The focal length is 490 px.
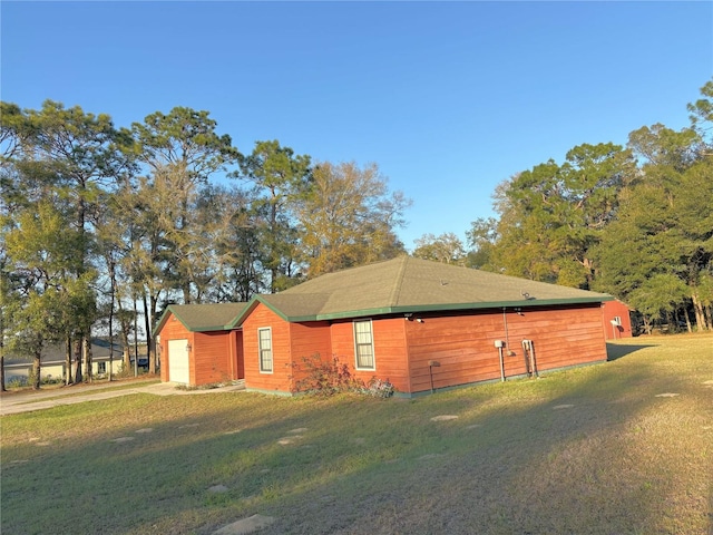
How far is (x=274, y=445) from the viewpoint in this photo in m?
7.98

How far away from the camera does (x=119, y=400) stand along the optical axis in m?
16.4

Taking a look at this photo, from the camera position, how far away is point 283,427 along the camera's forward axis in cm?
959

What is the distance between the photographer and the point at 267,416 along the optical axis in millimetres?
11086

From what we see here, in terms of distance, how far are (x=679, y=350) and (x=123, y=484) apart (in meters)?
19.1

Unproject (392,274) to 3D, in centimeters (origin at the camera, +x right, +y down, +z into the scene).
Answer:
(109, 22, 1481)

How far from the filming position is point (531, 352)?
14.2m

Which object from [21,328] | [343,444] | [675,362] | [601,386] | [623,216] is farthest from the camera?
[623,216]

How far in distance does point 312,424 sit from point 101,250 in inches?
879

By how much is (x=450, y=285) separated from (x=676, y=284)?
985 inches

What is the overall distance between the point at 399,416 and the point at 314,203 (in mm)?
23833

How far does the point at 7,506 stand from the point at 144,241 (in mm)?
25323

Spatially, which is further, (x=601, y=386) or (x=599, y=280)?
(x=599, y=280)

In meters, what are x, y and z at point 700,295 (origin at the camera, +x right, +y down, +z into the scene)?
(22.07, 1.82, 31.48)

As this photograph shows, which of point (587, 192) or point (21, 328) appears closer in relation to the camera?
point (21, 328)

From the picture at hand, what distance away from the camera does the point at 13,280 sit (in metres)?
24.2

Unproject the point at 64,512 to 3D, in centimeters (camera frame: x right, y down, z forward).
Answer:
(-318, 266, 533)

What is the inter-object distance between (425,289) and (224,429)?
628 cm

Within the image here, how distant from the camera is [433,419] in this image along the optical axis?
8984mm

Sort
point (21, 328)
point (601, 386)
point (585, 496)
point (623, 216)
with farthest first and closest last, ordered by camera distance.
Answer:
point (623, 216), point (21, 328), point (601, 386), point (585, 496)

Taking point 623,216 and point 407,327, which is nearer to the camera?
point 407,327

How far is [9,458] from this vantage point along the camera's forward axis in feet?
28.2

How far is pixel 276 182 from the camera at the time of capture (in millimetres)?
34031
